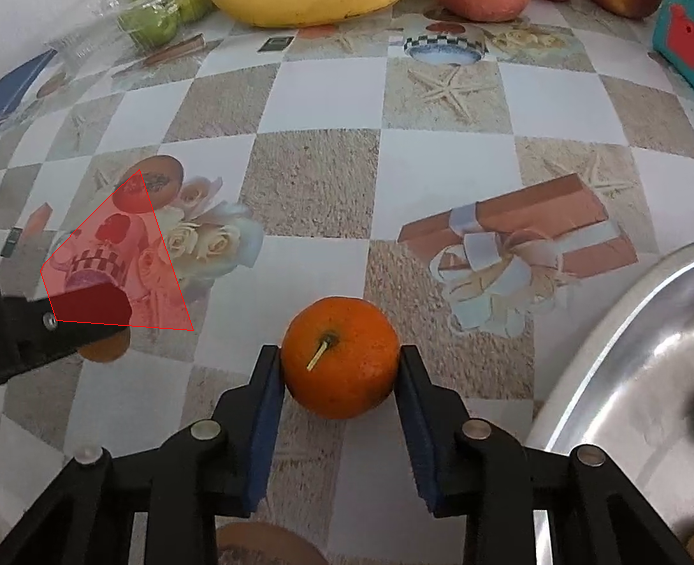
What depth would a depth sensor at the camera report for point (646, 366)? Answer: 11.5 cm
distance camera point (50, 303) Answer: 9.1 cm
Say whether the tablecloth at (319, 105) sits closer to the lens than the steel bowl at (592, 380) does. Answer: No
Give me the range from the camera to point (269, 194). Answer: 17.9 cm
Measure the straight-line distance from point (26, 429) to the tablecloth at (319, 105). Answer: 24.4 cm
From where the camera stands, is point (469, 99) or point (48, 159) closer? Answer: Point (469, 99)
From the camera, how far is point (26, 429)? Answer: 14.8 cm
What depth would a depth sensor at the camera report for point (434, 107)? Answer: 18.3 cm
